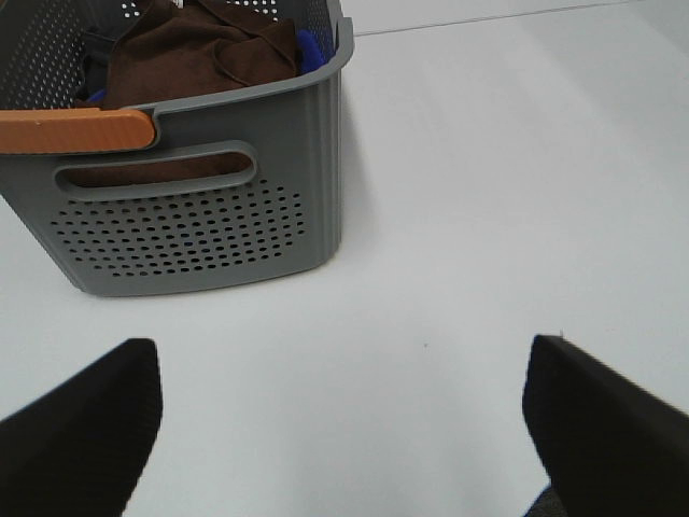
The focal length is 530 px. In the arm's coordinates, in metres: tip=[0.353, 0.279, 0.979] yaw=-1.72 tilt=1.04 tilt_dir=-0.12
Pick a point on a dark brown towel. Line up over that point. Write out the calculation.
Dark brown towel: pixel (200, 53)
Going straight down, the gripper lands: below the picture
Error right in the picture ≈ -0.137 m
Error up in the picture ≈ 0.394 m
Picture right, in the arm's axes = (cos(yaw), sin(yaw)) = (cos(-1.72), sin(-1.72)) = (-0.149, -0.989)
Picture up, in the arm's axes = (-sin(yaw), cos(yaw)) = (0.989, -0.149)
Move = error right × picture right + error up × picture up = -0.137 × (-0.149, -0.989) + 0.394 × (0.989, -0.149) = (0.410, 0.077) m
New position = tip + move = (0.353, 0.279) + (0.410, 0.077) = (0.763, 0.356) m
Length of the move = √(0.410² + 0.077²) = 0.417 m
Lined up to begin with (within 0.02 m)? 0.417 ≥ 0.02, so no
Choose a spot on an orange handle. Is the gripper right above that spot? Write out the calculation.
Orange handle: pixel (76, 129)
Going straight down, the gripper lands: below the picture
Error right in the picture ≈ -0.143 m
Error up in the picture ≈ 0.171 m
Picture right, in the arm's axes = (cos(yaw), sin(yaw)) = (cos(-1.72), sin(-1.72)) = (-0.149, -0.989)
Picture up, in the arm's axes = (-sin(yaw), cos(yaw)) = (0.989, -0.149)
Move = error right × picture right + error up × picture up = -0.143 × (-0.149, -0.989) + 0.171 × (0.989, -0.149) = (0.190, 0.116) m
New position = tip + move = (0.353, 0.279) + (0.190, 0.116) = (0.543, 0.395) m
Length of the move = √(0.190² + 0.116²) = 0.223 m
Lined up (within 0.02 m)? 0.223 ≥ 0.02, so no
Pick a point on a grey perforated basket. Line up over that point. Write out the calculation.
Grey perforated basket: pixel (205, 232)
Going straight down, the gripper lands: below the picture
Error right in the picture ≈ -0.102 m
Error up in the picture ≈ 0.188 m
Picture right, in the arm's axes = (cos(yaw), sin(yaw)) = (cos(-1.72), sin(-1.72)) = (-0.149, -0.989)
Picture up, in the arm's axes = (-sin(yaw), cos(yaw)) = (0.989, -0.149)
Move = error right × picture right + error up × picture up = -0.102 × (-0.149, -0.989) + 0.188 × (0.989, -0.149) = (0.201, 0.073) m
New position = tip + move = (0.353, 0.279) + (0.201, 0.073) = (0.554, 0.352) m
Length of the move = √(0.201² + 0.073²) = 0.214 m
Lined up to begin with (within 0.02 m)? 0.214 ≥ 0.02, so no
